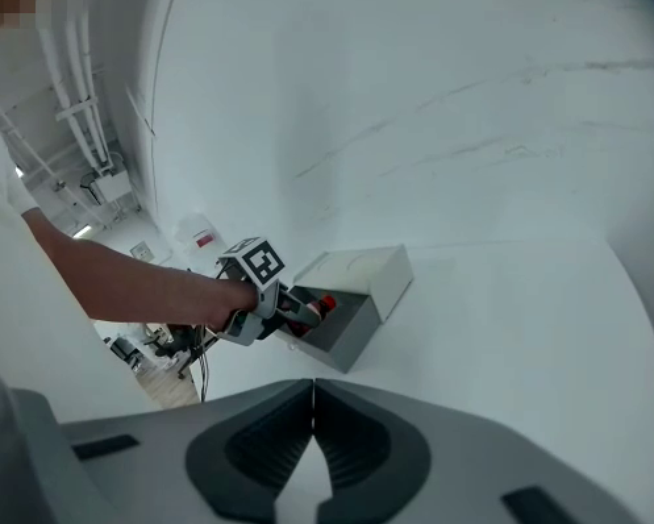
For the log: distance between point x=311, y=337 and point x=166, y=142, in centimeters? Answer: About 165.1 cm
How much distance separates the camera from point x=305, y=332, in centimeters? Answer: About 34.8 cm
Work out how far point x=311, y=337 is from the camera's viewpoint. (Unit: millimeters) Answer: About 338 mm
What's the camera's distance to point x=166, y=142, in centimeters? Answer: About 106.4 cm
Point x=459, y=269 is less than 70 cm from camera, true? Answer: Yes
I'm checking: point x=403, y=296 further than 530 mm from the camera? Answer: No
